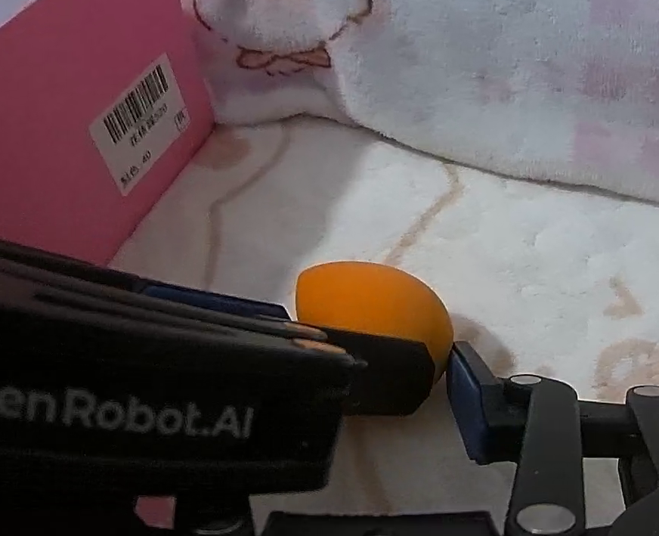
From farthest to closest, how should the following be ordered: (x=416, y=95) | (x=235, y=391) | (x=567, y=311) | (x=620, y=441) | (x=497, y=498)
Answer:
(x=416, y=95) → (x=567, y=311) → (x=497, y=498) → (x=620, y=441) → (x=235, y=391)

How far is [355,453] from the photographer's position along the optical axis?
0.156m

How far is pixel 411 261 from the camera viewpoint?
0.196 m

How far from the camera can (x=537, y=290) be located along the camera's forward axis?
180mm

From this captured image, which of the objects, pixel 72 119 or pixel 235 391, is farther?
pixel 72 119

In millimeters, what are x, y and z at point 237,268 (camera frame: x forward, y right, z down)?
(206, -34, 0)

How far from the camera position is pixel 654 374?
0.152 m

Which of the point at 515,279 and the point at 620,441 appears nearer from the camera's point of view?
the point at 620,441

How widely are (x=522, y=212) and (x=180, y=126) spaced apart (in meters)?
0.148

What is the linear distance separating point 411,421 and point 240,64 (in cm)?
17.7

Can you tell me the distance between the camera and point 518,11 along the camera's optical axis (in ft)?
0.595

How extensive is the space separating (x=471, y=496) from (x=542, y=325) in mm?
61

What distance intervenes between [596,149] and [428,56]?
7.4 cm

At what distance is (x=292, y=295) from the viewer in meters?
0.195

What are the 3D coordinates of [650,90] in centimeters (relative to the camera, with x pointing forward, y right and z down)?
(16.9, 11.3, -6.2)

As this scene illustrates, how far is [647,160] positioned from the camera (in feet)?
0.598

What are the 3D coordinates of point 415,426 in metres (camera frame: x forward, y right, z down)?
(0.158, 0.024, 0.046)

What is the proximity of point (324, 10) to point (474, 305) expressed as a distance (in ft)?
0.428

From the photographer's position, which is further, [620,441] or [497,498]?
[497,498]

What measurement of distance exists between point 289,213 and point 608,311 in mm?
124

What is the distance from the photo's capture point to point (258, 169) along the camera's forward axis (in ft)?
0.775

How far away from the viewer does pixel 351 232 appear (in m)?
0.209

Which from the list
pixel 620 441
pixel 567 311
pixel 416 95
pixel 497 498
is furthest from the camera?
pixel 416 95
